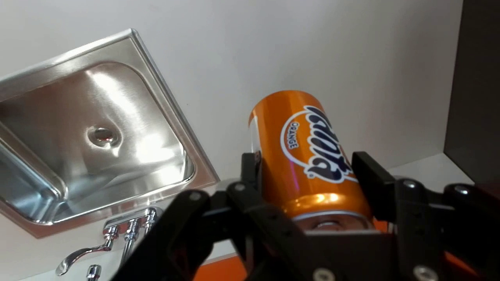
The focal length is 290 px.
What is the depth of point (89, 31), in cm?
43.9
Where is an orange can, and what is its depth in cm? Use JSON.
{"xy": [311, 186], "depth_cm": 13.2}
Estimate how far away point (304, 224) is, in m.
0.125
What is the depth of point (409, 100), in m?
0.584
